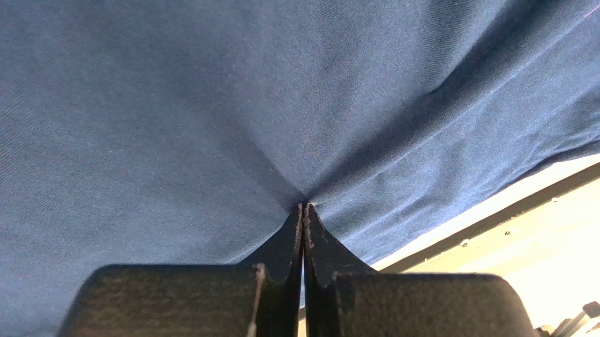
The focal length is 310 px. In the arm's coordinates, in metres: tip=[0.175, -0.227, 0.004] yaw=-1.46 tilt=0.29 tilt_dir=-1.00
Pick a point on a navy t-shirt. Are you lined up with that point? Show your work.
Navy t-shirt: at (211, 105)
Where the gripper would land: (302, 210)
Offset right in the image ≈ -0.031 m
Offset up in the image ≈ 0.065 m
Image right, in the arm's axes = (cos(yaw), sin(yaw)) = (cos(-1.46), sin(-1.46)) = (0.111, -0.994)
Image up, in the arm's axes = (-sin(yaw), cos(yaw)) = (0.994, 0.111)
Move = offset right × image right + offset up × image up = -0.031 × (0.111, -0.994) + 0.065 × (0.994, 0.111) = (0.061, 0.038) m
New position = tip + move = (0.175, -0.227) + (0.061, 0.038) = (0.236, -0.189) m
Length of the move = √(0.061² + 0.038²) = 0.072 m
Lined up (within 0.02 m)? 0.072 ≥ 0.02, so no
